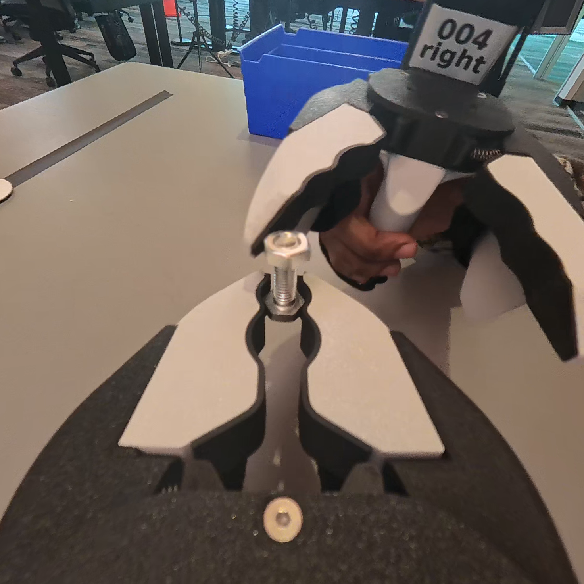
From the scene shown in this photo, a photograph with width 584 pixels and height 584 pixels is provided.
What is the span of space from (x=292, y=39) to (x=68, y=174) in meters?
0.433

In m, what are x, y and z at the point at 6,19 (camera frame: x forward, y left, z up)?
(3.654, 3.247, 3.088)

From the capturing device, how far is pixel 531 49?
4.616 m

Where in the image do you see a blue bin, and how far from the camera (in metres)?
(301, 84), 0.417 metres

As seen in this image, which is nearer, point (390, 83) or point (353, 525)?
point (353, 525)

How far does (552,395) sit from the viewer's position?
0.744ft

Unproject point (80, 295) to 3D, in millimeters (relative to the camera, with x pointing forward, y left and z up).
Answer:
(251, 168, -3)

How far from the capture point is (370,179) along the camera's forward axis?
183mm

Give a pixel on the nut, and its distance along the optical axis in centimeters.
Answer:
(283, 306), 11.3 centimeters

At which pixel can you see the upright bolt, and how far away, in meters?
(285,269), 0.101 meters

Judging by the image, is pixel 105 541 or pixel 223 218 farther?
pixel 223 218

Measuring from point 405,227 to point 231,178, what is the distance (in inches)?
10.73

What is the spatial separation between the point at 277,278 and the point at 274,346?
0.448 ft

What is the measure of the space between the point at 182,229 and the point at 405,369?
28.6cm

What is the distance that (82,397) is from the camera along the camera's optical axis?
0.645ft

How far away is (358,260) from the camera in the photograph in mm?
200

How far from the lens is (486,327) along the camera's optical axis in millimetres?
265

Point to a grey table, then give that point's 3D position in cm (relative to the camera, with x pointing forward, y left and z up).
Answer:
[78, 248], at (28.7, 19.3, 3.8)

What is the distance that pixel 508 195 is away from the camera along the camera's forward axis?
12.7 cm

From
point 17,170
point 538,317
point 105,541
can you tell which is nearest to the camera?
point 105,541

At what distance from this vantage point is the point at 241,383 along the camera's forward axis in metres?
0.076
